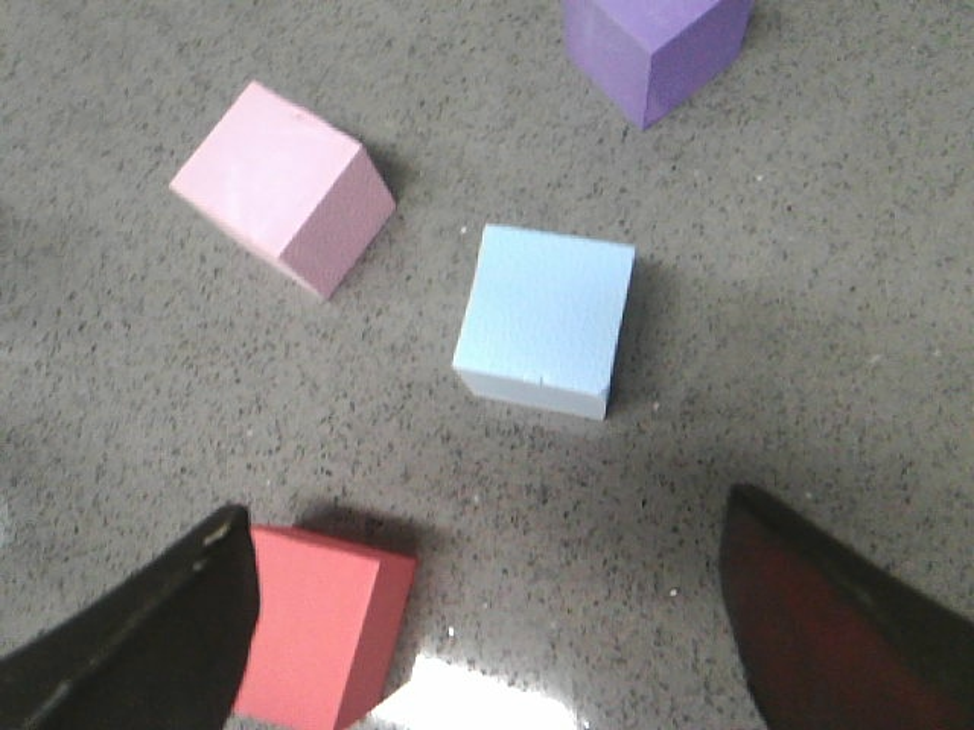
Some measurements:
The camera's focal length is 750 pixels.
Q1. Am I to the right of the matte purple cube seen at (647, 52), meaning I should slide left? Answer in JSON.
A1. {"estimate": false}

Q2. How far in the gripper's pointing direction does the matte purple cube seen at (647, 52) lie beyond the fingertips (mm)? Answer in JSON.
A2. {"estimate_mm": 233}

